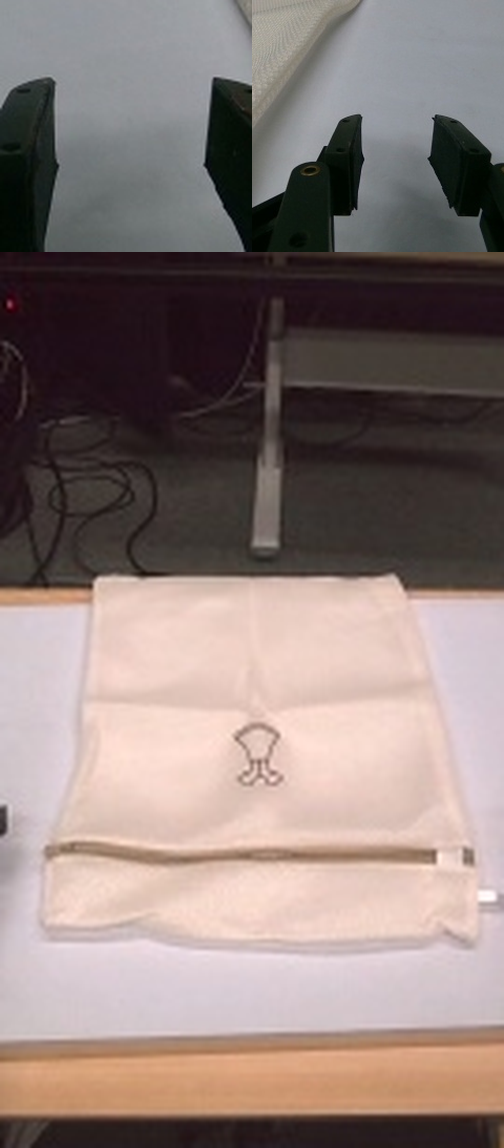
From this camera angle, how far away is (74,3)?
170mm

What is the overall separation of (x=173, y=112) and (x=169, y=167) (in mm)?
21

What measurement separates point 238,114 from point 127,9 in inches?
3.86

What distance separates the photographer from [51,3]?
0.168m

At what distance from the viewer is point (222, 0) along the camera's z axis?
0.186 meters

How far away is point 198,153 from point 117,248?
0.135 ft

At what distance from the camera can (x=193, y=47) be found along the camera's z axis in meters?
0.168

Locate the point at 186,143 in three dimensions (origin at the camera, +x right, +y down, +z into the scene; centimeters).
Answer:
(1.9, 0.5, 14.5)

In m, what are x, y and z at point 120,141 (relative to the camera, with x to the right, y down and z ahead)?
(-0.002, 0.005, 0.140)

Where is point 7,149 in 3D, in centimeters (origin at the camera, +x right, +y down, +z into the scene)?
(-2.1, 0.4, 7.7)

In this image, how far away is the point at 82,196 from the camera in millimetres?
128

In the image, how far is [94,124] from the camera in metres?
0.142

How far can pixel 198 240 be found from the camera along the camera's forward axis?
0.128 m

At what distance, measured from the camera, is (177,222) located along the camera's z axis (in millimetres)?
130

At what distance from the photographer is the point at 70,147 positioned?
0.446 feet
